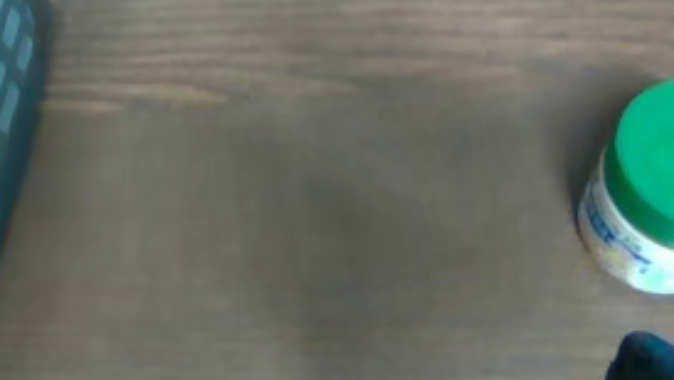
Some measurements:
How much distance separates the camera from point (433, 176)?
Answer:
Its depth is about 41.9 centimetres.
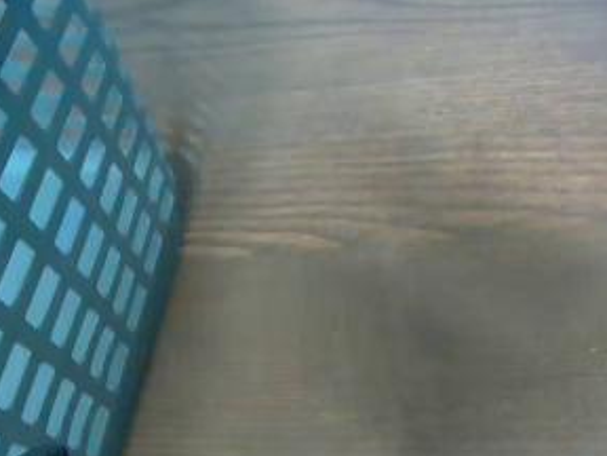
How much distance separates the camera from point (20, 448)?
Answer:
Its depth is about 29.8 centimetres.
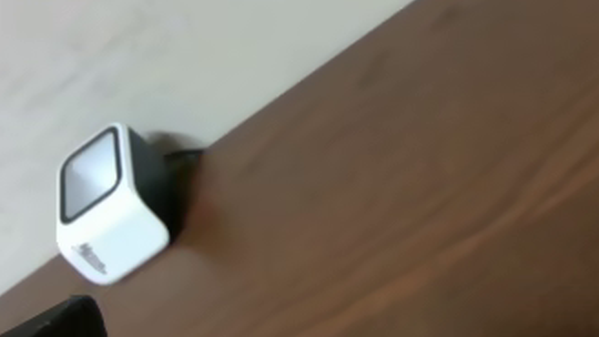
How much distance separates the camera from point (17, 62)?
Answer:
Its depth is about 58.2 centimetres.
